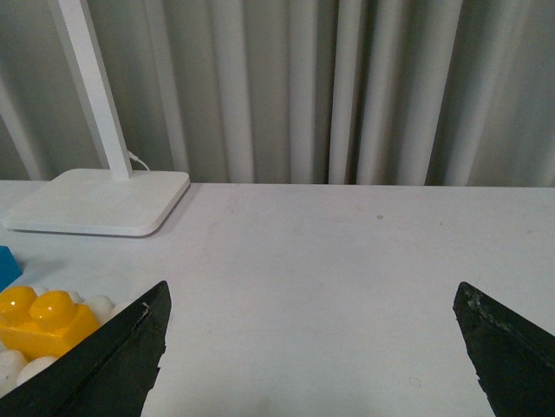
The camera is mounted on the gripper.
Question: how should the end effector move to reach the yellow block at column 47, row 325, relative to itself
Answer: left by 163 millimetres, then down by 110 millimetres, then forward by 84 millimetres

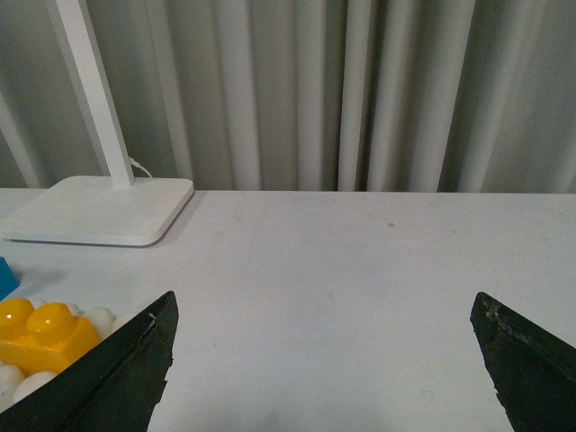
Question: how should the end effector move to reach the yellow block at column 45, row 337, relative to itself
Answer: left by 164 millimetres, then down by 109 millimetres, then forward by 83 millimetres

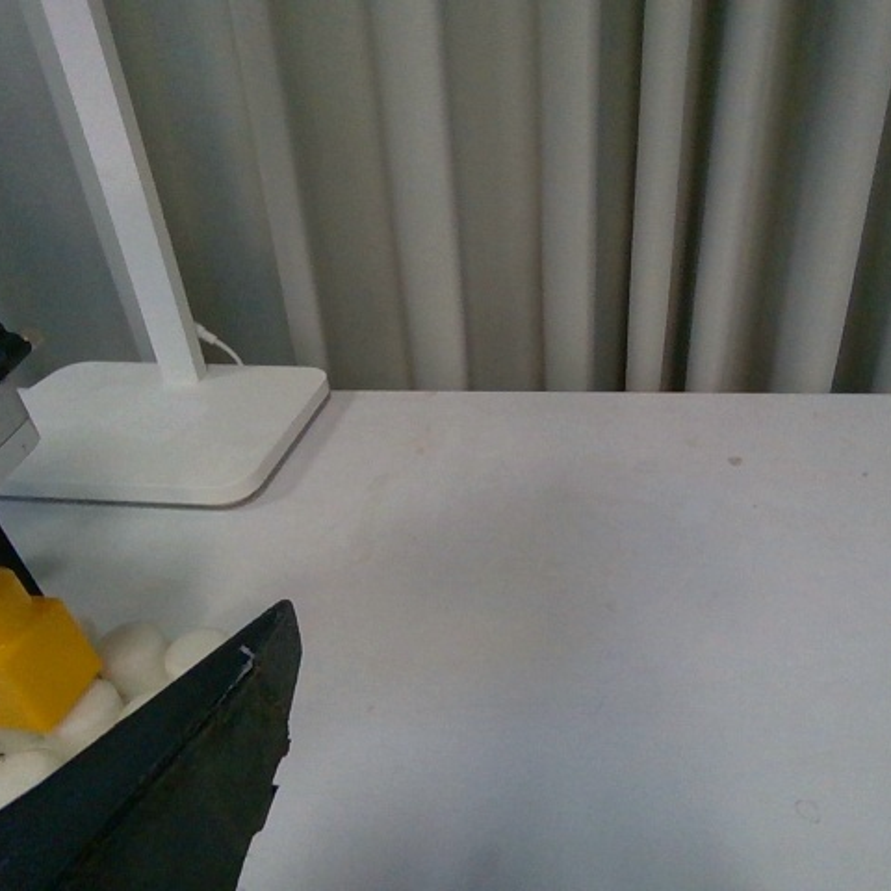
Question: how should the end effector move to reach the yellow block at column 17, row 645, relative to itself
Answer: left by 172 millimetres, then down by 101 millimetres, then forward by 96 millimetres

